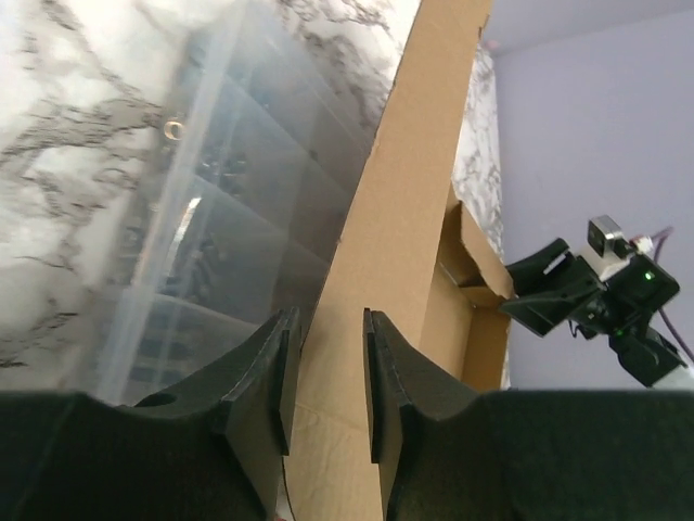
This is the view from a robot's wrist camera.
Operator: From where this photo was taken, how far away is the point at 206,156?
A: 330 millimetres
B: 181 millimetres
C: 1093 millimetres
D: 601 millimetres
Robot: B
Operator: Please give distance of the point at 40,179 from the point at 206,156.
A: 112 millimetres
B: 198 millimetres
C: 63 millimetres
Robot: C
Operator: For the point at 172,70 and the point at 257,404, which is farther from the camera?
A: the point at 257,404
B: the point at 172,70
Robot: B
Operator: Along the viewing direction, how far away is the point at 178,275?
A: 85 millimetres
B: 337 millimetres
C: 169 millimetres
Robot: C
Operator: Find the depth of the point at 207,216.
A: 315 millimetres
B: 183 millimetres
Robot: B
Operator: So how far away from us is the point at 40,179 in this picture?
A: 164 millimetres
B: 39 millimetres
C: 337 millimetres
D: 80 millimetres
Robot: A
